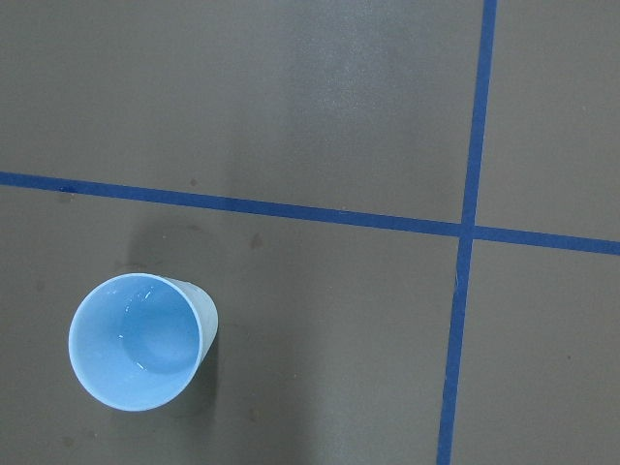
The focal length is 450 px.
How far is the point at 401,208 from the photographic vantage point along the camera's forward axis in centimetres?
33.3

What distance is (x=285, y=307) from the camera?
0.332m

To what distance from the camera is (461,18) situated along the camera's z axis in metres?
0.339

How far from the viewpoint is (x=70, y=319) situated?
1.101 feet

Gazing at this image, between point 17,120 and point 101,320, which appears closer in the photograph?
point 101,320

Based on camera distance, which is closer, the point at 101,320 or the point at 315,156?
the point at 101,320

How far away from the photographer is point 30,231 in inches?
13.36

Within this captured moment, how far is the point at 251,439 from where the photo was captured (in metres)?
0.328

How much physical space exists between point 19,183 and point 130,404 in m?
0.201

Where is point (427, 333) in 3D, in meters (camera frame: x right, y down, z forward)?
(0.086, 0.076, 0.328)

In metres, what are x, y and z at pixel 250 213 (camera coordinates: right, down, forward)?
(-0.045, -0.013, 0.336)

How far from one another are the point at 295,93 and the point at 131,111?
127 mm

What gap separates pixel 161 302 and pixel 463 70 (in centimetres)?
28.4

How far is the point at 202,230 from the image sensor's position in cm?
33.6

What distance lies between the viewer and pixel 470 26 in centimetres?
33.8

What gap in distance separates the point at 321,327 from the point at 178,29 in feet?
0.828

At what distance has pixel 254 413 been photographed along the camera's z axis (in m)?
0.329

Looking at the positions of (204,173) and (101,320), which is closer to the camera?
(101,320)

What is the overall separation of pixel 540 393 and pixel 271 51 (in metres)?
0.323

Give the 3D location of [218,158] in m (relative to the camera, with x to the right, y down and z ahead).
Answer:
(-0.070, -0.055, 0.338)

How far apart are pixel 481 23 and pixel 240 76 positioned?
0.187 meters
